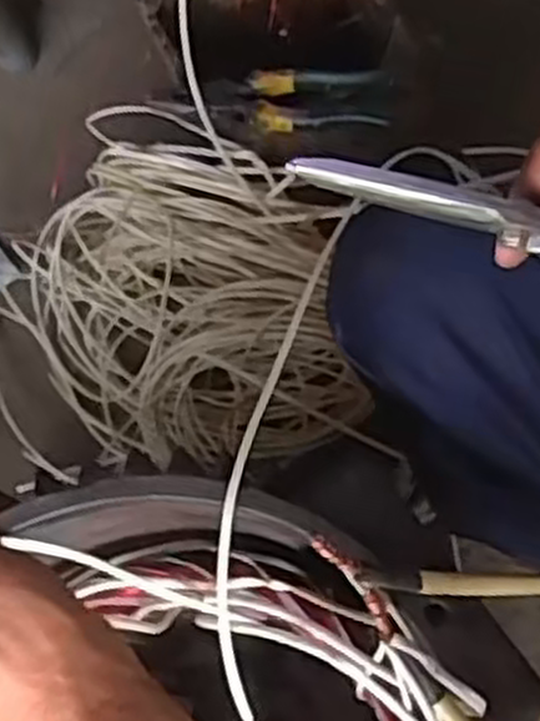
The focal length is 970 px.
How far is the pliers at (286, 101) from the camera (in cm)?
77.5
